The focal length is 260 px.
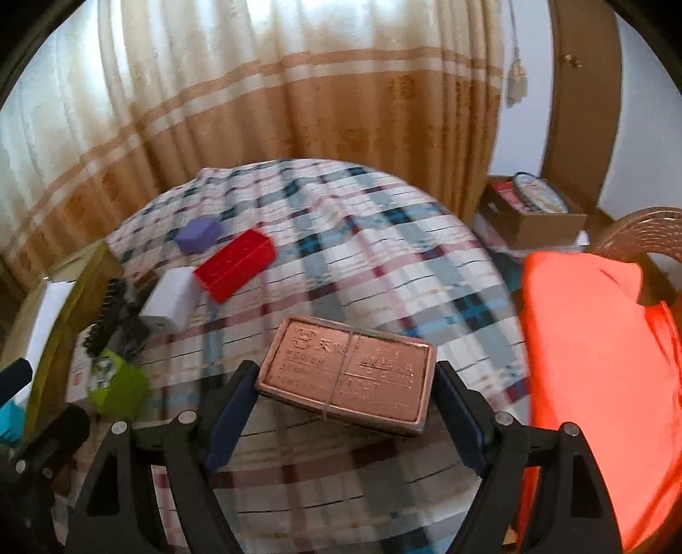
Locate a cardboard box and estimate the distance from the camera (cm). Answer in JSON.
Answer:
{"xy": [537, 224], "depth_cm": 62.7}

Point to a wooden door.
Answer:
(584, 107)

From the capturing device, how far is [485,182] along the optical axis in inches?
26.63

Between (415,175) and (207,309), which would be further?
(415,175)

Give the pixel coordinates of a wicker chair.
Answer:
(640,232)

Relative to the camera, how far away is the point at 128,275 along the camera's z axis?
9.17 inches

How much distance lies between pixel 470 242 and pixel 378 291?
8.5 centimetres

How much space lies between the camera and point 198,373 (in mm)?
145

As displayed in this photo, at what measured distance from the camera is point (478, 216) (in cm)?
81.9

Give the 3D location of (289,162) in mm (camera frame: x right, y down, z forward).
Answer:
(-78, -188, 334)

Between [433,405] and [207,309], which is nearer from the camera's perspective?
[433,405]

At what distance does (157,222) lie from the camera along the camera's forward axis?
0.959ft

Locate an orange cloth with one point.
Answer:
(597, 362)

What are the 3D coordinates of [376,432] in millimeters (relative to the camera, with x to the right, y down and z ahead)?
(15, 63, 107)

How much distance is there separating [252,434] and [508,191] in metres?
0.942

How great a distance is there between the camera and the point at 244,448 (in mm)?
111

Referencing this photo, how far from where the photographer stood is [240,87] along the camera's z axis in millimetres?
364

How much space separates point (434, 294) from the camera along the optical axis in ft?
0.505

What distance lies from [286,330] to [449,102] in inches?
26.19

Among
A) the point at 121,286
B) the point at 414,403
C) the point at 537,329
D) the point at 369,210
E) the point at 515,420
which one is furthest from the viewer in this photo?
the point at 537,329

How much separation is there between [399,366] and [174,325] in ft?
0.510

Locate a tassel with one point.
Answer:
[517, 83]
